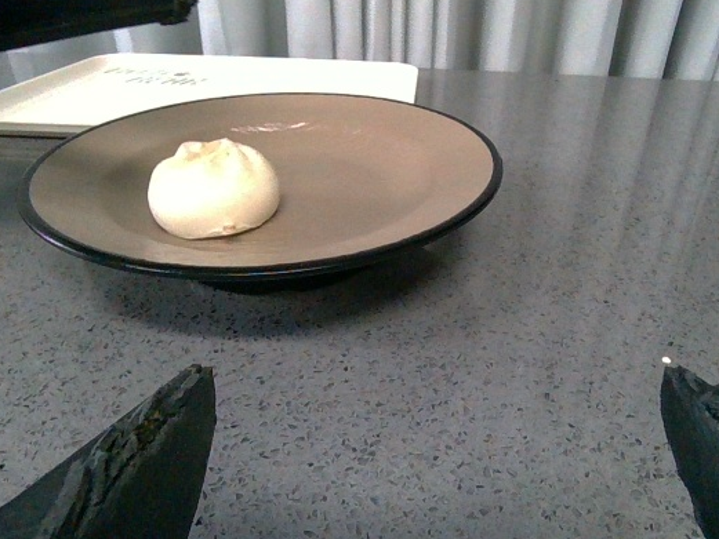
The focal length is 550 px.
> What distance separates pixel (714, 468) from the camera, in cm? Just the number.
8.4
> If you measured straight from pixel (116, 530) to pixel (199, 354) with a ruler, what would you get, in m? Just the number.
0.148
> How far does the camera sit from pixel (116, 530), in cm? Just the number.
7.2
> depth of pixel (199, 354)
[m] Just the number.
0.217
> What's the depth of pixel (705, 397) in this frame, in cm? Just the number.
8.6
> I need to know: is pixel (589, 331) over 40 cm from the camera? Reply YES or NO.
NO
